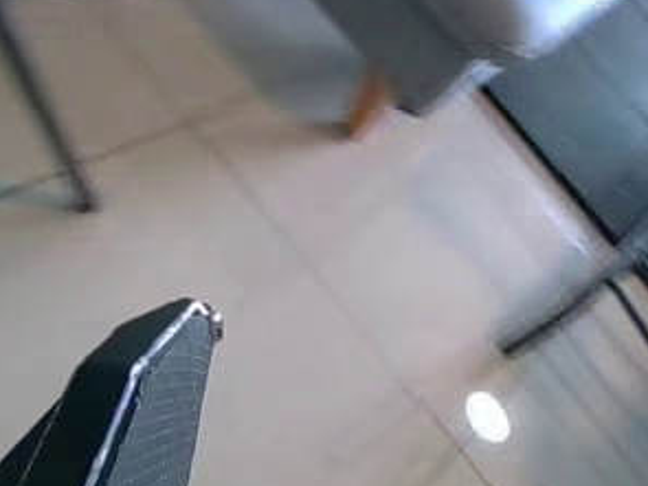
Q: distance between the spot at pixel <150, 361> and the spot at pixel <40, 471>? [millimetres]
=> 17 mm
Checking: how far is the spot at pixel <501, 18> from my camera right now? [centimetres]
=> 114.2 cm
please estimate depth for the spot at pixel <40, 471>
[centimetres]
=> 7.9 cm
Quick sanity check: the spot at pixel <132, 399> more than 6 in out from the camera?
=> no
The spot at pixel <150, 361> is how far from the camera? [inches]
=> 3.7 in
